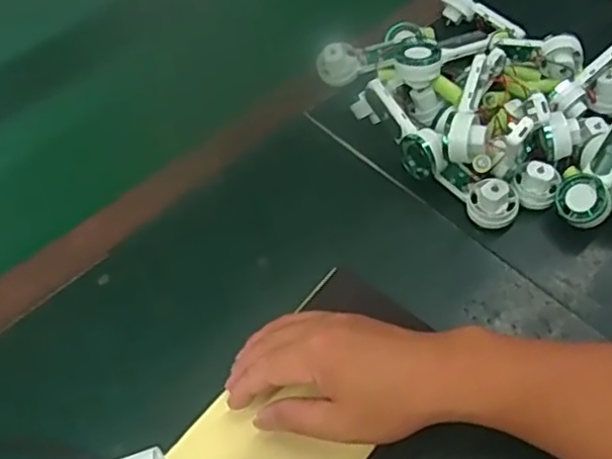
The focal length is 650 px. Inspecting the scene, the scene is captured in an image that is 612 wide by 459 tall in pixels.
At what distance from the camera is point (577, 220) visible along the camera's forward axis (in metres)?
0.49

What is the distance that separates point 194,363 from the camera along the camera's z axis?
486 mm

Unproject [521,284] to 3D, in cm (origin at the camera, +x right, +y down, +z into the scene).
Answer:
(16.2, 4.1, 47.8)

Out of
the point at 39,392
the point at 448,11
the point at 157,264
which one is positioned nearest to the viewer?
the point at 39,392

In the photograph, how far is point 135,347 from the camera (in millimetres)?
487

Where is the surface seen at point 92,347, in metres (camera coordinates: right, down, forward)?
(-0.153, 0.085, 0.486)

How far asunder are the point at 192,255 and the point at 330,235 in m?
0.11

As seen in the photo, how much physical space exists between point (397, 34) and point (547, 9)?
0.23 metres

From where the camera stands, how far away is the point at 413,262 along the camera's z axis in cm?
49.7

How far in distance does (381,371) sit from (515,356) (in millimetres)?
80

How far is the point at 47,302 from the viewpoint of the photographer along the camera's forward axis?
50.0 cm

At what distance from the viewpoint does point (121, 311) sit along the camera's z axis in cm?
49.8

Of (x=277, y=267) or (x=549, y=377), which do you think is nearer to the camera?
(x=549, y=377)

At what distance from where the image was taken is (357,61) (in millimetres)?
593

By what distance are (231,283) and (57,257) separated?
137 mm

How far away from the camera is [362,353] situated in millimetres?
378

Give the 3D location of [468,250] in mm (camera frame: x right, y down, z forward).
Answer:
(128, 16, 498)

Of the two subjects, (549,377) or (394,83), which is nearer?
(549,377)

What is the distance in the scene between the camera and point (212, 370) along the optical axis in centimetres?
48.0

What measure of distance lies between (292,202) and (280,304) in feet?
0.28

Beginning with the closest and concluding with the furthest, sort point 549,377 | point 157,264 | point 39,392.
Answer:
point 549,377
point 39,392
point 157,264

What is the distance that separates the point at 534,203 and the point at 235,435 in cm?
28.5

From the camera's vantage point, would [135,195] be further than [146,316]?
Yes
